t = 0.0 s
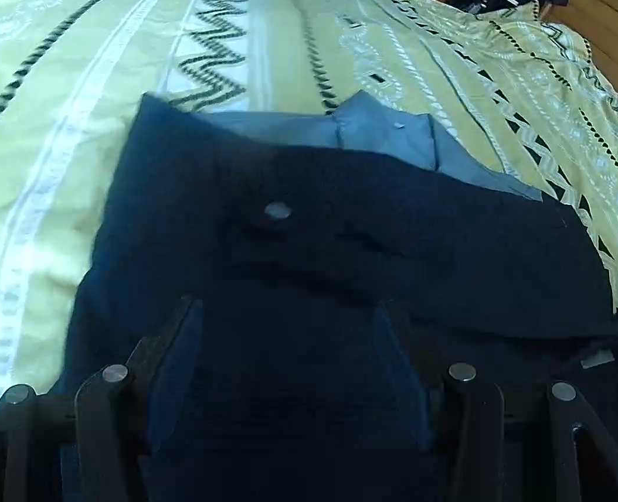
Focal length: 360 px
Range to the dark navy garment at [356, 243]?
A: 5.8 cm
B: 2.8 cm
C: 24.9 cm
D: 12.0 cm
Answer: C
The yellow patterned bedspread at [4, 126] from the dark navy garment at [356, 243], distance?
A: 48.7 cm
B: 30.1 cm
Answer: B
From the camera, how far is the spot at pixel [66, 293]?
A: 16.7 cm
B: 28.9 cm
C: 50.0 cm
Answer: A
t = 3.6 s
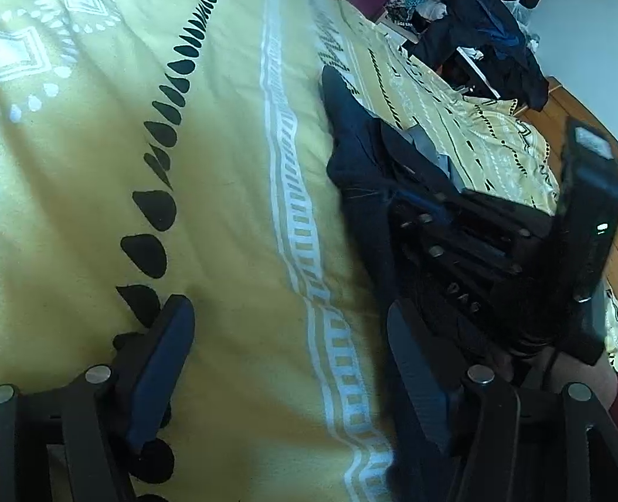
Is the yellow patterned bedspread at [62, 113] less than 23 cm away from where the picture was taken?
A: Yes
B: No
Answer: A
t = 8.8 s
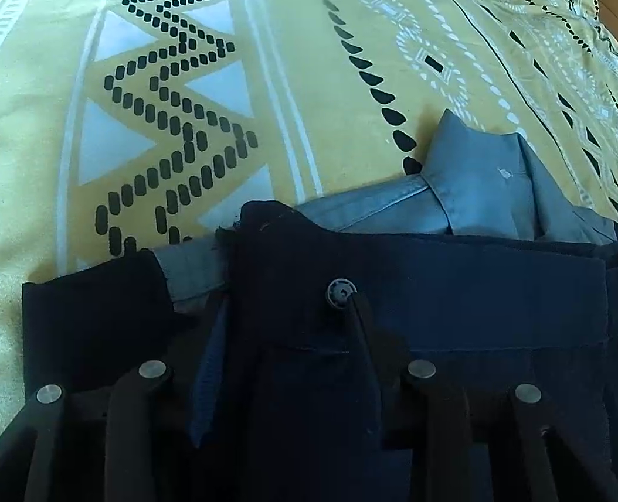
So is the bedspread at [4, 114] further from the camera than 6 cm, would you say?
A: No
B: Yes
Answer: B
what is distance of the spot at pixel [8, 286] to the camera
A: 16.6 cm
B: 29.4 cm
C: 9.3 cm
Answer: C
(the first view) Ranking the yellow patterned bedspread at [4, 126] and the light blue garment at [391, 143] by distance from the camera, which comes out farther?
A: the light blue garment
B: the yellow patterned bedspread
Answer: A
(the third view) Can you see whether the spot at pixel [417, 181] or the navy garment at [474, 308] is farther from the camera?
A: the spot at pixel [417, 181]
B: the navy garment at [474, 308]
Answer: A
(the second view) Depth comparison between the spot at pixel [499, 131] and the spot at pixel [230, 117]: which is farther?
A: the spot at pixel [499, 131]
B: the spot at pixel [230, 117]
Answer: A
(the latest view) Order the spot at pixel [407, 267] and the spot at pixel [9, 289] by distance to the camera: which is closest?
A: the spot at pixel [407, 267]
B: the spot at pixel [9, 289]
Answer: B
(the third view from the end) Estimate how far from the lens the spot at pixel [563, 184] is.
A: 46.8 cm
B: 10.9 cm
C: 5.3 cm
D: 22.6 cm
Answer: A
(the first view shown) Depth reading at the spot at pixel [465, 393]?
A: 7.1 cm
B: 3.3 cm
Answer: A
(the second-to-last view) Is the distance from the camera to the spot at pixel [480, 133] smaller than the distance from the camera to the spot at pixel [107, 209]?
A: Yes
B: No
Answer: B
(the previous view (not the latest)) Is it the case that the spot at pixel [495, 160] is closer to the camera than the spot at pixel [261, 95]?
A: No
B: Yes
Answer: A
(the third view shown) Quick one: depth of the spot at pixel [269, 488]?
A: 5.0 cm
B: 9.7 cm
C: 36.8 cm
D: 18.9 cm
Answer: B
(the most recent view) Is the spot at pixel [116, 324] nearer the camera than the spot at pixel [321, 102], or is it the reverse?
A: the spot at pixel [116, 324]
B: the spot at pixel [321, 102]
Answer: A
